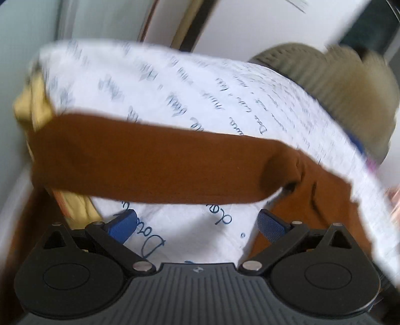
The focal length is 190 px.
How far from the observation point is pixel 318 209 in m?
0.245

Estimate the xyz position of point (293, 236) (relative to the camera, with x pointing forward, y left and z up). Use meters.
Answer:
(0.077, -0.046, -0.034)

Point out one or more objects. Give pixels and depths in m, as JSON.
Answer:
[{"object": "sleeve", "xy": [149, 159], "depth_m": 0.162}]

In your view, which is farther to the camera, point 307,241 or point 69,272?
point 307,241

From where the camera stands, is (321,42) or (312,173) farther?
(321,42)

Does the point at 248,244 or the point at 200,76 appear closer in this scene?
the point at 248,244

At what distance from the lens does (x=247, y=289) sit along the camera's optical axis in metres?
0.047

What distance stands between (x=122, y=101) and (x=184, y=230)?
15.4 cm

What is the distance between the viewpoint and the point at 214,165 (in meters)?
0.190

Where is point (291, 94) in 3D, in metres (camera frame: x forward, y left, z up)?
(0.544, -0.321, 0.241)

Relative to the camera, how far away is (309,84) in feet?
3.517

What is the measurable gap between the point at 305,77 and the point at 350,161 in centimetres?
79.6

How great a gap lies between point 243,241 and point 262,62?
1212mm

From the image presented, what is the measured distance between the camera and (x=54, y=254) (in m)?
0.053

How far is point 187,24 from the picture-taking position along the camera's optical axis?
74.3 centimetres

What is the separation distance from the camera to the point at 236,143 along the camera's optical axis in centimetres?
22.0

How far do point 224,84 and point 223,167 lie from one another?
194mm

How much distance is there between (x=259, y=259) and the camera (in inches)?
2.48
